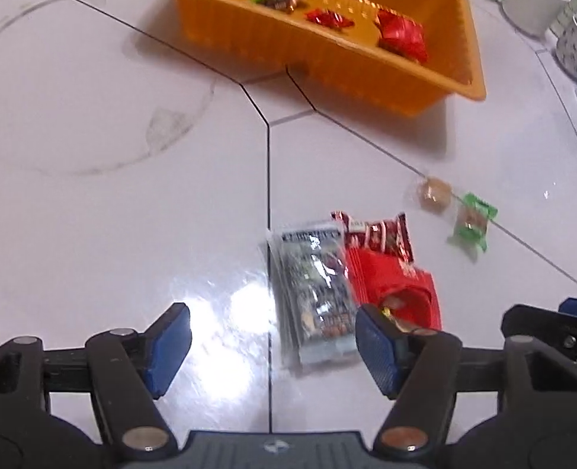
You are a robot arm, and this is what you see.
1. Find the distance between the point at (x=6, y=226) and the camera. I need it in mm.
The depth is 235 mm.
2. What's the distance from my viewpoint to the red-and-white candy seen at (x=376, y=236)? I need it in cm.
Maybe 28.1 cm.
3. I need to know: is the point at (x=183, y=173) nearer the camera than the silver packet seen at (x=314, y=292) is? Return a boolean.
False
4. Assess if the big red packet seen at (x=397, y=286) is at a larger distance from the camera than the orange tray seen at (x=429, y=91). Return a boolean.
False
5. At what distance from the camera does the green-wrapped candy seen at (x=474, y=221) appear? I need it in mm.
The green-wrapped candy seen at (x=474, y=221) sits about 313 mm away.
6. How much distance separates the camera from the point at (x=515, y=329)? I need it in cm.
About 18.4 cm.
